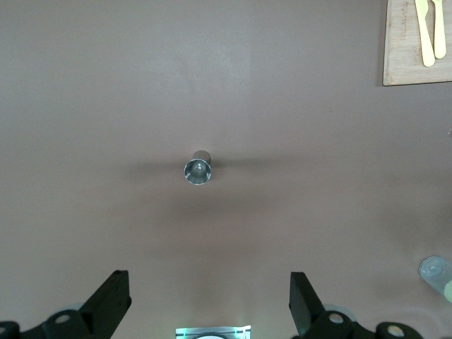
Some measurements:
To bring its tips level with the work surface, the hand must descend 17.5 inches.
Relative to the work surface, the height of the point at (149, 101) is 0.0 inches.
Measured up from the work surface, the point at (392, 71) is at 0.7 inches.
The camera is 23.1 inches above the work surface.
